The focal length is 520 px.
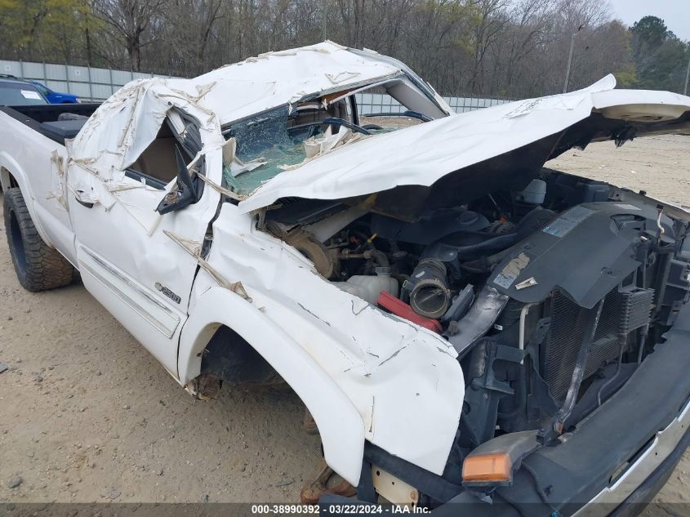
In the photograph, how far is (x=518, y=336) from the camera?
203cm

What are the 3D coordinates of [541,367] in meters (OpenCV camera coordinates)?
(0.83, 0.46, 2.18)

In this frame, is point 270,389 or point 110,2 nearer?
point 270,389

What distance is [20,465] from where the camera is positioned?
2.63 metres

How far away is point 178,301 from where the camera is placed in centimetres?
247

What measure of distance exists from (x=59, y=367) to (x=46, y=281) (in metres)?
1.38

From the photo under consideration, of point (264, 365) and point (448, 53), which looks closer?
point (264, 365)

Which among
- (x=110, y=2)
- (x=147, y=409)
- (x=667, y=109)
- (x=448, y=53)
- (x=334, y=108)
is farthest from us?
(x=448, y=53)

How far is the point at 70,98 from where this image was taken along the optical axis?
468 inches

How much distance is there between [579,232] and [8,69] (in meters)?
24.8

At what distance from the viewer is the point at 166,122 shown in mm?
3312

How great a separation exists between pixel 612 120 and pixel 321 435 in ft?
6.72

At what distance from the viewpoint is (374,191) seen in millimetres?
1874

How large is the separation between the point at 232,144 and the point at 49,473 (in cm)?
192

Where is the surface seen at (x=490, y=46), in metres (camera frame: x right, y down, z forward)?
(12.59, -18.32, 44.66)

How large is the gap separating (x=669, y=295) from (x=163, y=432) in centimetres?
285

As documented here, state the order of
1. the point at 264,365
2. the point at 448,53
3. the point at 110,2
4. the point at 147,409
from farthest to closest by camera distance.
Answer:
the point at 448,53 → the point at 110,2 → the point at 147,409 → the point at 264,365

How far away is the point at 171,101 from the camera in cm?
320

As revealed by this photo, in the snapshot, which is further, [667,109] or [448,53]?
[448,53]

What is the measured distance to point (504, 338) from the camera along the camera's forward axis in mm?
2006

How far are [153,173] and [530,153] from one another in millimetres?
2808

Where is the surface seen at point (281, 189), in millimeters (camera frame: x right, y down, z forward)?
(-261, -281, 2111)

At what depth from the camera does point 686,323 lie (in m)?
2.50
